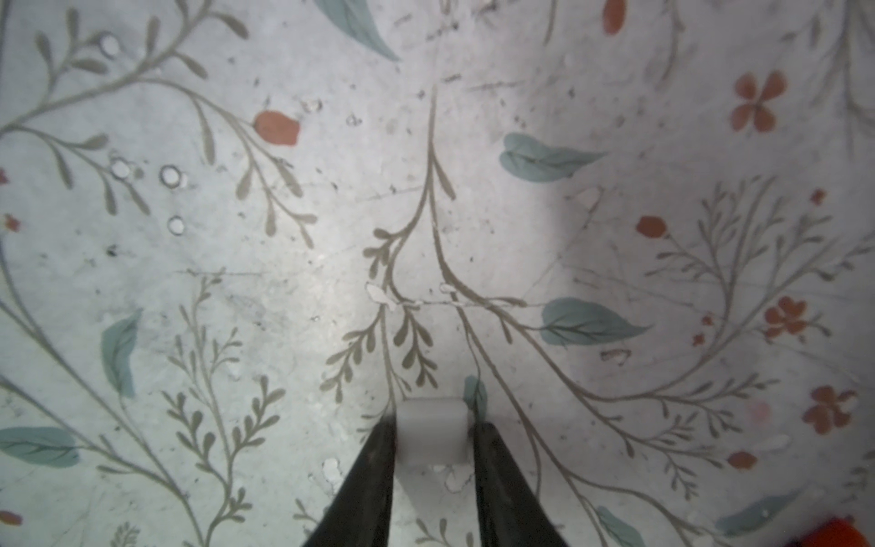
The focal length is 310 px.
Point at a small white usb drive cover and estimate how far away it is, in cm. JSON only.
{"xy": [430, 418], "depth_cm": 9.3}
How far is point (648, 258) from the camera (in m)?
0.084
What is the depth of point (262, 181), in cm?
7.9
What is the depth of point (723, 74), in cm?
7.4
